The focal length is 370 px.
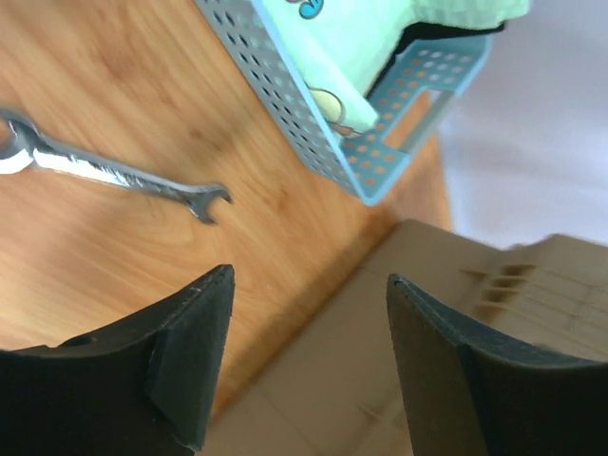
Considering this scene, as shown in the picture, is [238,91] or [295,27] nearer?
[295,27]

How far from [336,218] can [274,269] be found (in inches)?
3.85

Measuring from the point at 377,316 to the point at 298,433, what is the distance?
0.150 metres

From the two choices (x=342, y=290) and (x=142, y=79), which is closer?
(x=142, y=79)

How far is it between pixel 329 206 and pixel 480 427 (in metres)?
0.359

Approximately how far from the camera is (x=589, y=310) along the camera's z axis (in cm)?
29.7

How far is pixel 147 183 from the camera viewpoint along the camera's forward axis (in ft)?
0.869

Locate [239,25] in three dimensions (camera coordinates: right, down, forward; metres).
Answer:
(-0.041, -0.121, 0.217)

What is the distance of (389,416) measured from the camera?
0.333 meters

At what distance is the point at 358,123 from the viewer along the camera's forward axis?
291 mm

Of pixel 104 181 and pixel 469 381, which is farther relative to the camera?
pixel 104 181

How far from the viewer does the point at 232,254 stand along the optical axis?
34.6cm

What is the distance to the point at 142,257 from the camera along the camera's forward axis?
28.6 cm

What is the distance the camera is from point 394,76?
0.383m

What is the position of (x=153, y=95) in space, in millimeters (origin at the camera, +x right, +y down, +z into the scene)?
(-105, -91, 247)

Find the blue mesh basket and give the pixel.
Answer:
[304,123]

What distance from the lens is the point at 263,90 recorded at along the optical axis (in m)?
0.280

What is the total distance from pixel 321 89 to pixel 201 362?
0.208 meters
